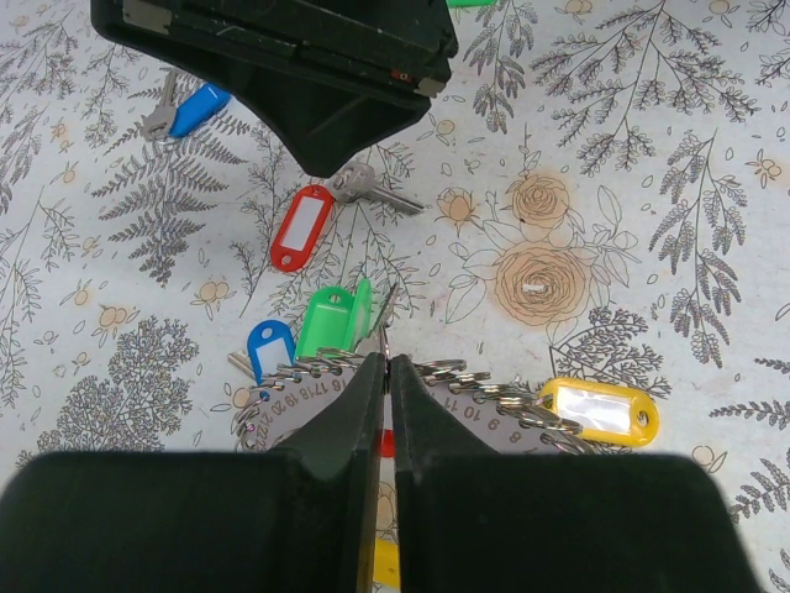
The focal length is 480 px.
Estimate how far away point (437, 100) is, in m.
0.255
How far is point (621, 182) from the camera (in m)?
0.218
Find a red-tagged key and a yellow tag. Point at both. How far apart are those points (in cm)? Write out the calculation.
Red-tagged key: at (298, 235), depth ≈ 24.3 cm
Yellow tag: at (615, 414), depth ≈ 17.8 cm
Offset in the image plane ≈ 15.2 cm
Depth offset = 24.3 - 17.8 = 6.5 cm
Straight-line distance = √(offset in the image plane² + depth offset²) = √(15.2² + 6.5²) = 16.5 cm
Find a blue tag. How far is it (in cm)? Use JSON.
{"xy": [269, 342], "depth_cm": 22.7}
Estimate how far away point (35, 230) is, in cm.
28.7
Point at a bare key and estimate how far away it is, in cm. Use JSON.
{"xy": [157, 124], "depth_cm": 28.9}
